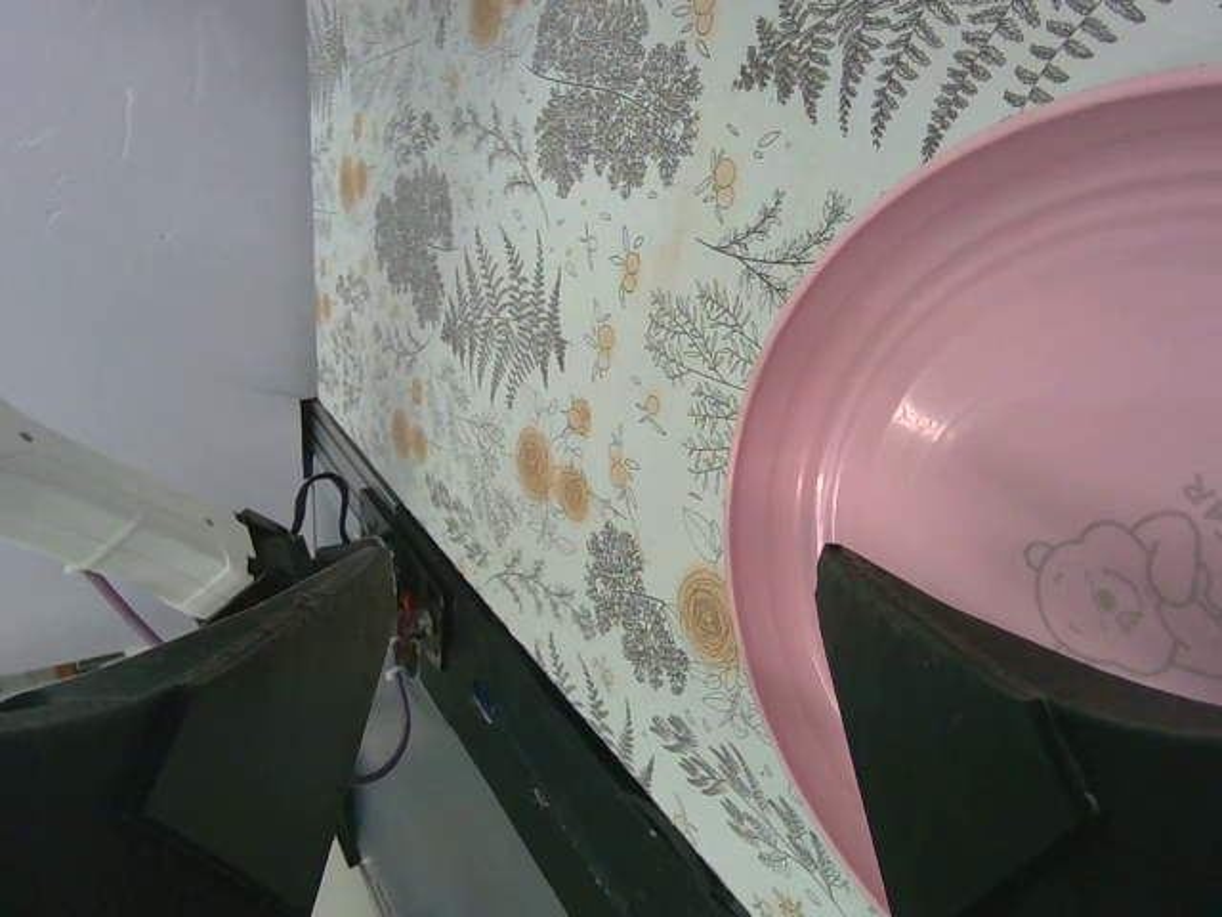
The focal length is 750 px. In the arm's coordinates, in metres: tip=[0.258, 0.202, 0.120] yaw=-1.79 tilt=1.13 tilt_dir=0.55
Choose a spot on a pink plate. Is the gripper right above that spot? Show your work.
Pink plate: at (982, 405)
Where the gripper would land: (897, 507)
Gap right in the image ≈ 0.022 m
Gap up in the image ≈ 0.029 m
Image right, in the arm's axes = (cos(yaw), sin(yaw)) = (cos(-1.79), sin(-1.79)) = (-0.217, -0.976)
Image up, in the arm's axes = (-sin(yaw), cos(yaw)) = (0.976, -0.217)
Move = gap right × image right + gap up × image up = 0.022 × (-0.217, -0.976) + 0.029 × (0.976, -0.217) = (0.024, -0.028) m
New position = tip + move = (0.258, 0.202) + (0.024, -0.028) = (0.282, 0.174) m
Distance to move = √(0.024² + (-0.028)²) = 0.037 m
Lined up (within 0.02 m)? 0.037 ≥ 0.02, so no
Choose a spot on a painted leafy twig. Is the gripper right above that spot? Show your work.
Painted leafy twig: at (503, 316)
Where the gripper would land: (897, 507)
Gap right in the image ≈ -0.261 m
Gap up in the image ≈ 0.057 m
Image right, in the arm's axes = (cos(yaw), sin(yaw)) = (cos(-1.79), sin(-1.79)) = (-0.217, -0.976)
Image up, in the arm's axes = (-sin(yaw), cos(yaw)) = (0.976, -0.217)
Move = gap right × image right + gap up × image up = -0.261 × (-0.217, -0.976) + 0.057 × (0.976, -0.217) = (0.112, 0.242) m
New position = tip + move = (0.258, 0.202) + (0.112, 0.242) = (0.370, 0.444) m
Distance to move = √(0.112² + 0.242²) = 0.267 m
Lined up (within 0.02 m)? 0.267 ≥ 0.02, so no
